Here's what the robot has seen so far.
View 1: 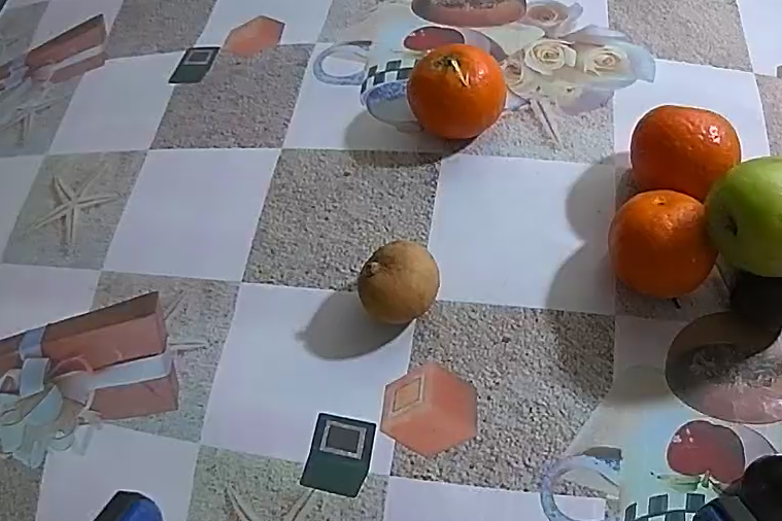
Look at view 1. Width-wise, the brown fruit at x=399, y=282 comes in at 0.027 m.
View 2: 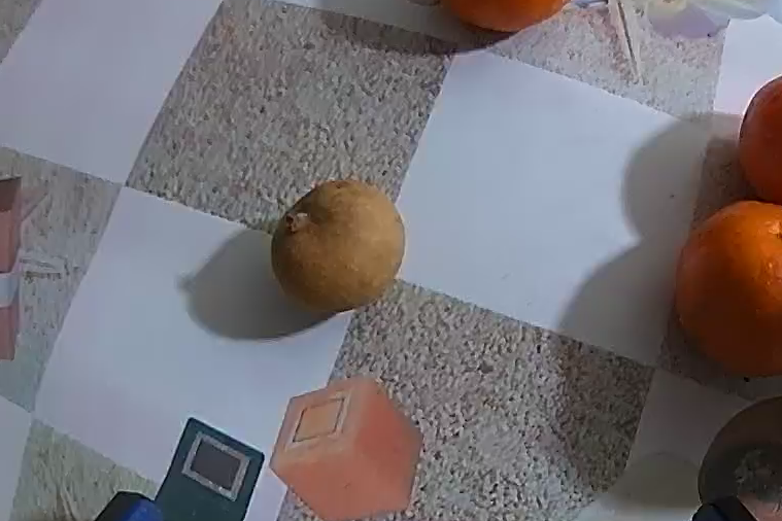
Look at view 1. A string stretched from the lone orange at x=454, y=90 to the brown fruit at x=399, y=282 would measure 0.075 m.
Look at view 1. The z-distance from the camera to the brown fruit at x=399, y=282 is 0.195 m.
